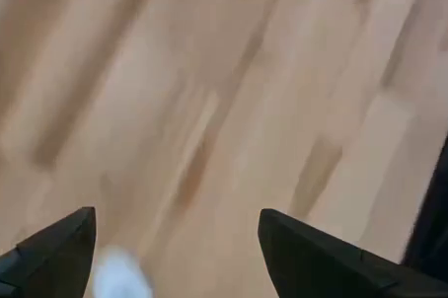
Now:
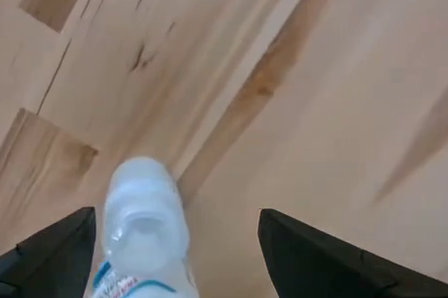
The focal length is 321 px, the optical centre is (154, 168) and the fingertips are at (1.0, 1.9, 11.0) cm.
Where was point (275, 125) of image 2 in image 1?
[200, 218]
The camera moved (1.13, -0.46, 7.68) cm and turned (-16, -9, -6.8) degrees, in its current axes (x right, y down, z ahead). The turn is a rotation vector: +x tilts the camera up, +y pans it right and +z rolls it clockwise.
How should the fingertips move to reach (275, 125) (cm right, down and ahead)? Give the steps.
Match in image 1: (200, 218)
Lens distortion: small
Corrected for the turn = (200, 218) rotated by (16, 9, 6.8) degrees = (252, 136)
Disparity in x = 252 − 275 = -23 px
Pixels from centre = 252 − 154 = 98 px
Depth = (focal length × move right − pixels from centre × move ahead) ÷ disparity = (321 × 1.13 − 98 × 7.68) ÷ (-23) = (362.73 − 752.64) ÷ (-23) = -389.91 ÷ (-23) = 17.0 cm
Right of the camera = (x − centre x) × depth ÷ focal length = (275 − 154) × 17.0 ÷ 321 = 6.4 cm
Down from the camera = (y − centre y) × depth ÷ focal length = (125 − 168) × 17.0 ÷ 321 = -2.3 cm
From the fingertips = (right, down, depth) − fingertips = (6.4, -2.3, 17.0) − (1.0, 1.9, 11.0) = (5.4, -4.2, 6.0) cm
Between the fingers? no
